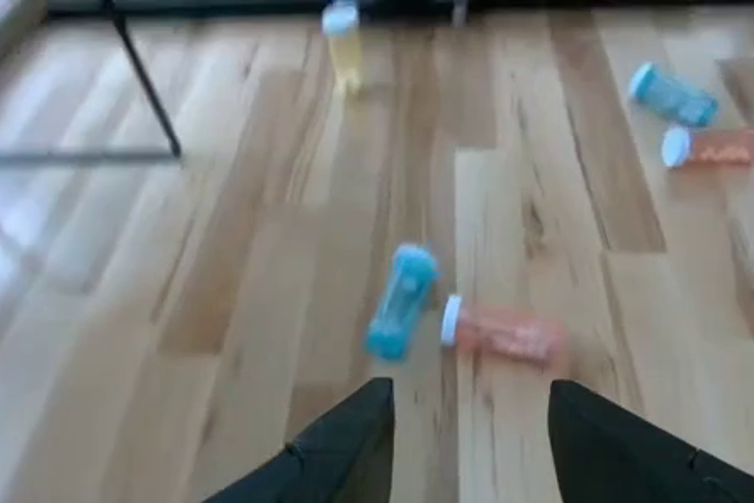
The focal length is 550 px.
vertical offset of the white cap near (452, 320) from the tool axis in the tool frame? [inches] 1.9 down
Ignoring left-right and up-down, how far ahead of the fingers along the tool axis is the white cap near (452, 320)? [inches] 6.9
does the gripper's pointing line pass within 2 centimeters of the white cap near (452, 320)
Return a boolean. False
